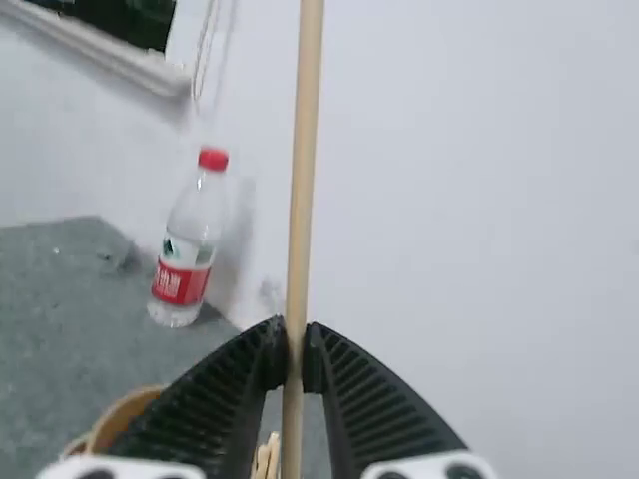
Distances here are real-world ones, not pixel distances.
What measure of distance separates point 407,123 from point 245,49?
0.693 ft

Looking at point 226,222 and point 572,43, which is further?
point 226,222

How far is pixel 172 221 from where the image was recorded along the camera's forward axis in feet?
1.67

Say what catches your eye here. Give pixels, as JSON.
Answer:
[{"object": "wooden chopstick", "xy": [305, 151]}]

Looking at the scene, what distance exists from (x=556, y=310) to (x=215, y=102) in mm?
428

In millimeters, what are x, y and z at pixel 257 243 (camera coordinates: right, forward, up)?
(-70, 552, -10)

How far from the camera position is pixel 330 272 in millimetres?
503

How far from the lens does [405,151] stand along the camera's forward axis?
1.438 feet

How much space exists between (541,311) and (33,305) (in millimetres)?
525

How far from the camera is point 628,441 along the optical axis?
1.238 ft

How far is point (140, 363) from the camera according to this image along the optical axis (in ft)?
1.58

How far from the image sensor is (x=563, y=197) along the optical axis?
1.237ft

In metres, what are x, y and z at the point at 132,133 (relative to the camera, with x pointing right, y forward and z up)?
(-0.254, 0.632, 0.143)

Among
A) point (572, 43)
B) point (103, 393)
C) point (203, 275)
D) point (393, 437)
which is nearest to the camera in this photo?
point (393, 437)

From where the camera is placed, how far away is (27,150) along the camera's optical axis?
778 mm

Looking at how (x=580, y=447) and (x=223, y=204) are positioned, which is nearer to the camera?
(x=580, y=447)

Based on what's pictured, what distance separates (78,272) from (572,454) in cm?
58.0

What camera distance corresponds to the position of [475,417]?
0.45 m
